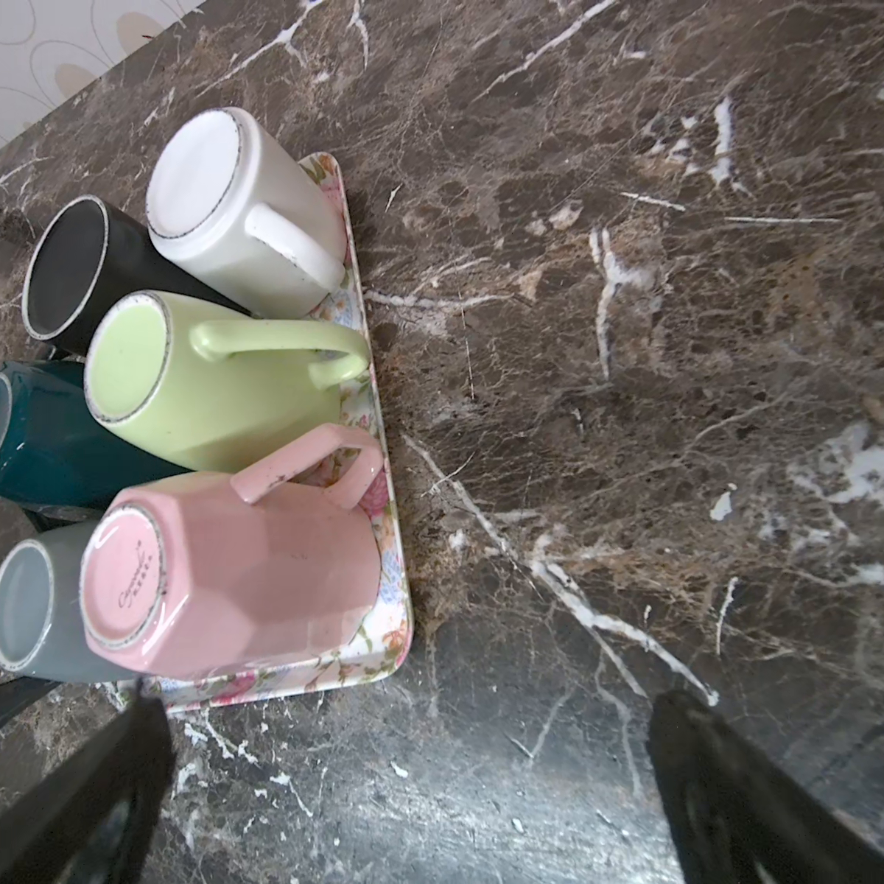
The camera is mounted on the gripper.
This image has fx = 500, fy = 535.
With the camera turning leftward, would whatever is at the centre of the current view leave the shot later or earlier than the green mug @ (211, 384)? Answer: Earlier
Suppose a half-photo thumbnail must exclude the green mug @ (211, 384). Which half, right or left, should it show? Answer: Right
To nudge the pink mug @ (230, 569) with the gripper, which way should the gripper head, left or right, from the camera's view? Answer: Left
